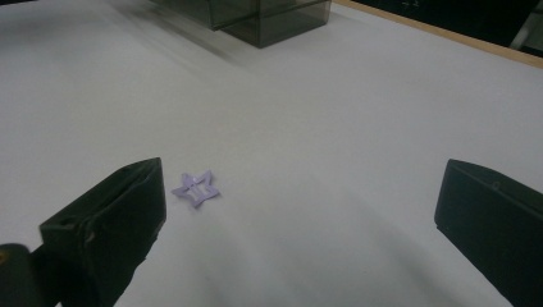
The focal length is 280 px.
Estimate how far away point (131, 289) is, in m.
0.134
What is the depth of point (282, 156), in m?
0.203
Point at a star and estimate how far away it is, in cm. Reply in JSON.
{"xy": [188, 191], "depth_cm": 17.8}
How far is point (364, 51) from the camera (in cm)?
33.3
